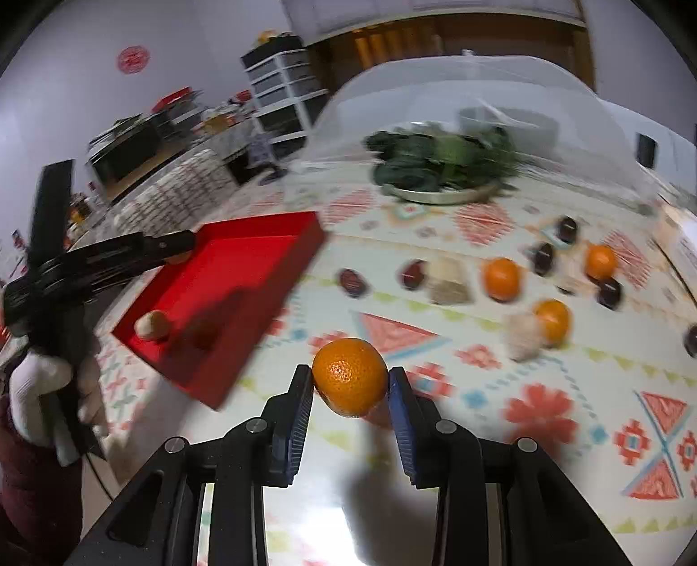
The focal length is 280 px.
> I want to know how far the point at (x=347, y=364) is from the camera.
a: 268 mm
b: 170 mm
c: 108 mm
c
> 1000 mm — is the point at (x=323, y=115) closer than that to the camera?
a: No
b: Yes
b
> Which object has the greater depth, the point at (x=138, y=187) or the point at (x=166, y=393)?
a: the point at (x=138, y=187)
b: the point at (x=166, y=393)
a
> farther from camera: the point at (x=513, y=276) than the point at (x=506, y=116)?
a: Yes
b: No
b
> depth of the point at (x=232, y=315)
a: 2468 mm
b: 570 mm
c: 274 mm
d: 1186 mm
c
